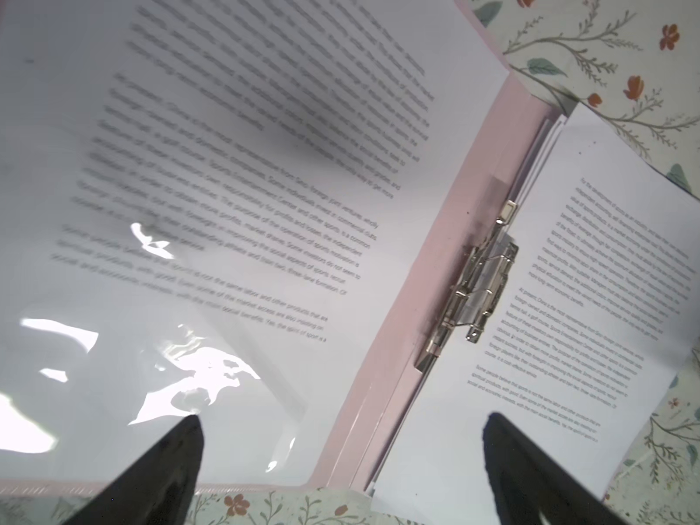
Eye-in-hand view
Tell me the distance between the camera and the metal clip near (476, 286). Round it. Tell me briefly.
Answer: Roughly 21 centimetres from the viewpoint.
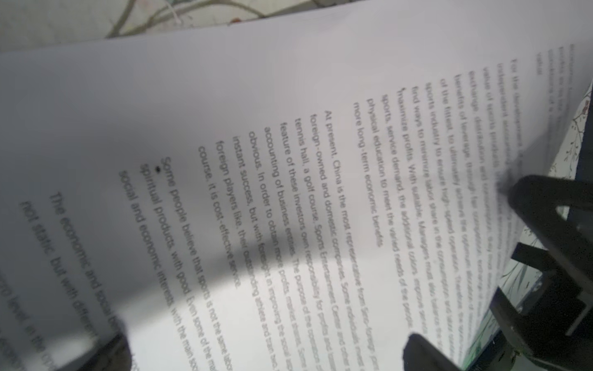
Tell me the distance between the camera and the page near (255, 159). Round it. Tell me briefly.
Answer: Roughly 10 centimetres from the viewpoint.
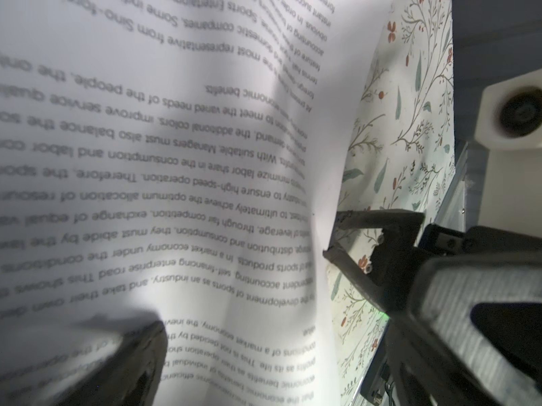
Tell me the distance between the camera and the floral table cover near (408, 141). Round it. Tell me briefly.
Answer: Roughly 22 centimetres from the viewpoint.
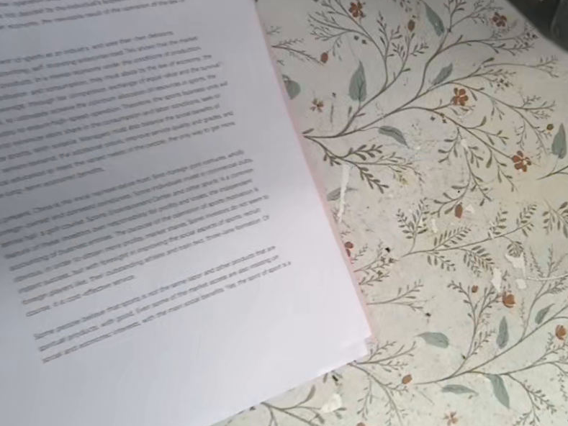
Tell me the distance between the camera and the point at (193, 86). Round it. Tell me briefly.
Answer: Roughly 36 centimetres from the viewpoint.
